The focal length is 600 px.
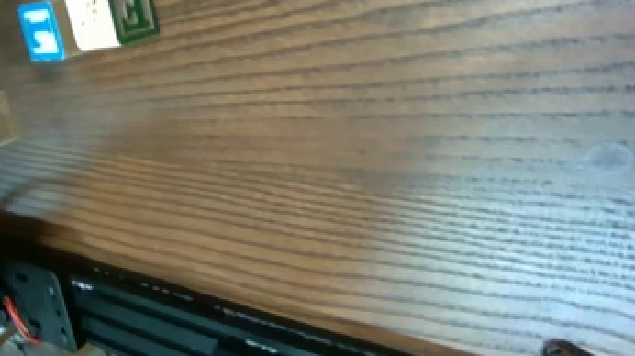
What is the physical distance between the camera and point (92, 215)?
383 mm

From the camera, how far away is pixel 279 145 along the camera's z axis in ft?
0.937

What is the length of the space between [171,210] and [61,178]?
0.098m

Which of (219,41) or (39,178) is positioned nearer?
(219,41)

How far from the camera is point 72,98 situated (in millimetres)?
348

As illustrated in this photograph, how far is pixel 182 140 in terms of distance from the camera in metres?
0.316

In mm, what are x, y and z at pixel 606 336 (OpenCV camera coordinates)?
(109, 60, 244)

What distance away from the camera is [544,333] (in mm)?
256

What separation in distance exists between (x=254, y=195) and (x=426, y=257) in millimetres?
91

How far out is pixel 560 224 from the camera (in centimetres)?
23.6

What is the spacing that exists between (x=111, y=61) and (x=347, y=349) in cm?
19.9

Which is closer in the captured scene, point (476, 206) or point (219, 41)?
point (476, 206)

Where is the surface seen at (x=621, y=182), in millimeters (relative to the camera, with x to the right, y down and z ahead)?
(104, 1, 220)

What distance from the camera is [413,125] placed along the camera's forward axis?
24.8 centimetres

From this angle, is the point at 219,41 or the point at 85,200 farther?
the point at 85,200

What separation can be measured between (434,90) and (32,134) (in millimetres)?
278

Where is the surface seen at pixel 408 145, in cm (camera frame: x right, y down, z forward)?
(3.7, -1.4, 25.3)

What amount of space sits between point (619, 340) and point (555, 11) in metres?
0.127

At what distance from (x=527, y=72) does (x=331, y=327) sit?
164mm

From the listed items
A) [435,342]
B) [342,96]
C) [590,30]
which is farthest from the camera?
[435,342]

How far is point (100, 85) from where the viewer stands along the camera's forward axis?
1.087ft

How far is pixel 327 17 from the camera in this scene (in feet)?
0.814

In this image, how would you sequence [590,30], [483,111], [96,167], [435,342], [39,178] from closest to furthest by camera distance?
1. [590,30]
2. [483,111]
3. [435,342]
4. [96,167]
5. [39,178]
